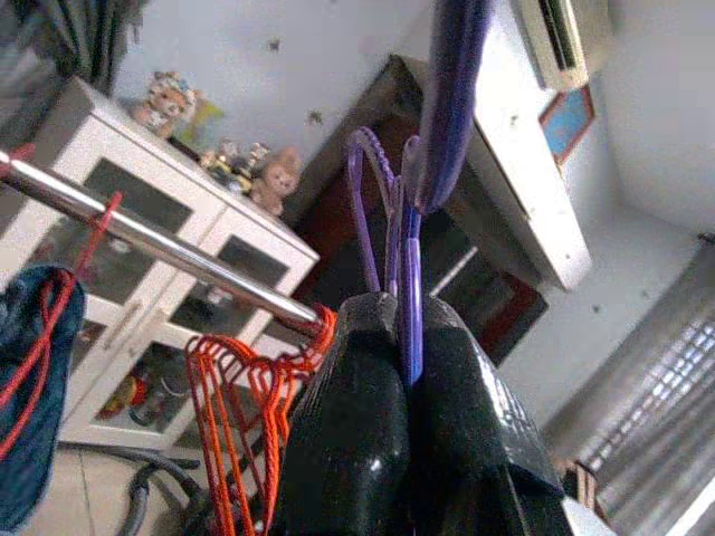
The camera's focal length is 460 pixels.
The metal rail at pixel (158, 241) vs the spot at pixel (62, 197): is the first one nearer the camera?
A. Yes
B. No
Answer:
B
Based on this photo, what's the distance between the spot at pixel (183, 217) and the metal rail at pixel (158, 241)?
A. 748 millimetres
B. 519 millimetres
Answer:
A
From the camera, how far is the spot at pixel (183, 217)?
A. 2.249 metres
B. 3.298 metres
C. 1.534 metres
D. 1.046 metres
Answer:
D
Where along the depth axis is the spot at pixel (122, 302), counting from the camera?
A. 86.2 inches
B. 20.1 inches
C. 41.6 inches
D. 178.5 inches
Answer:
C
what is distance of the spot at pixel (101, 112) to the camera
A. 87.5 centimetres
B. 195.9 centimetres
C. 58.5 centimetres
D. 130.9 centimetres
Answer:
A
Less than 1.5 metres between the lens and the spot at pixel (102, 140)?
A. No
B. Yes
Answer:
B
